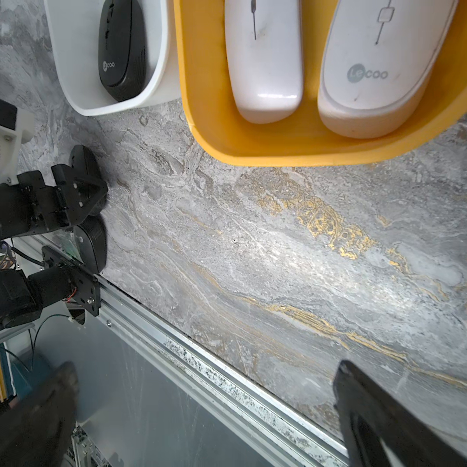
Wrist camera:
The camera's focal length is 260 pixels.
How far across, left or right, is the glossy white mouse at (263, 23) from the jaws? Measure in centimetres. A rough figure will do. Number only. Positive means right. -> +3
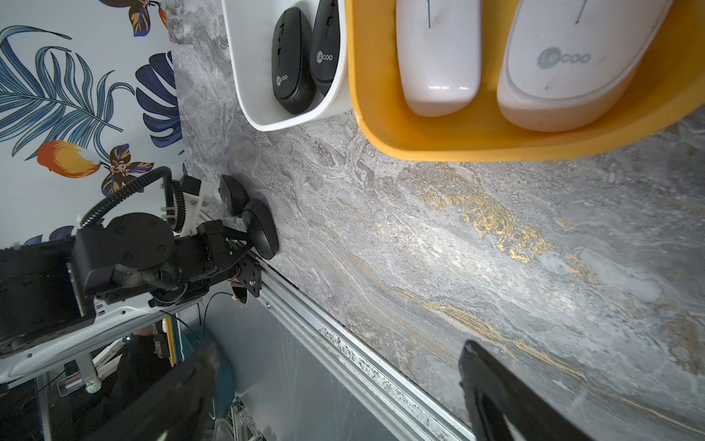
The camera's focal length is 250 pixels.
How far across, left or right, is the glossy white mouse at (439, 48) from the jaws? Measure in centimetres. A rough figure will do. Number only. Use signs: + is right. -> +6
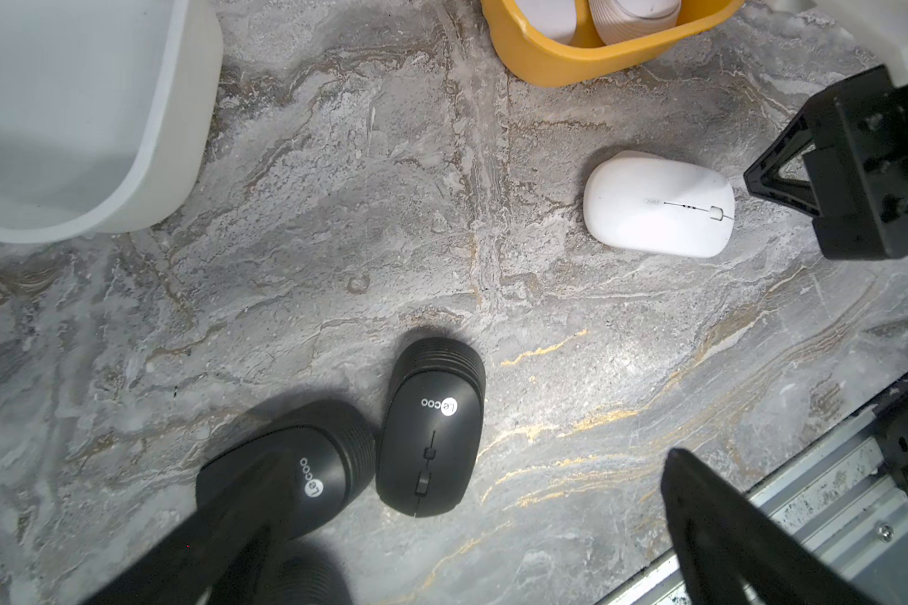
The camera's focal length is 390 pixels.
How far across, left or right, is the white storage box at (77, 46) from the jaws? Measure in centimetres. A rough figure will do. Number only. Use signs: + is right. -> -23
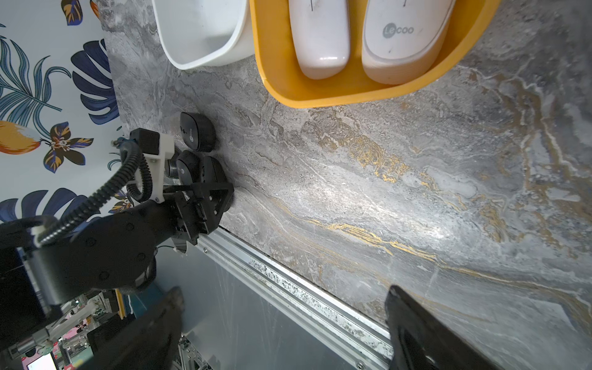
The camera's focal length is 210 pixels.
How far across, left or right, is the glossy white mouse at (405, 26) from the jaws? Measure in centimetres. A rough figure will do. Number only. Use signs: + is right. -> +8
